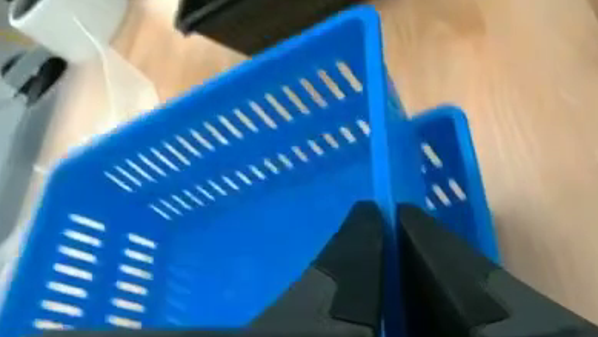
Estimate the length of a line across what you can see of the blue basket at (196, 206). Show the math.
Actual span ~ 16.3 cm
Edge pixels: (26, 241), (465, 121)
Span in pixels = sqrt((465 - 26)**2 + (241 - 121)**2) = 455 px
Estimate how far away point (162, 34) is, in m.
0.474
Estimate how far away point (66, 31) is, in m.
0.508
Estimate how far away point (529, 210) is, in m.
0.206
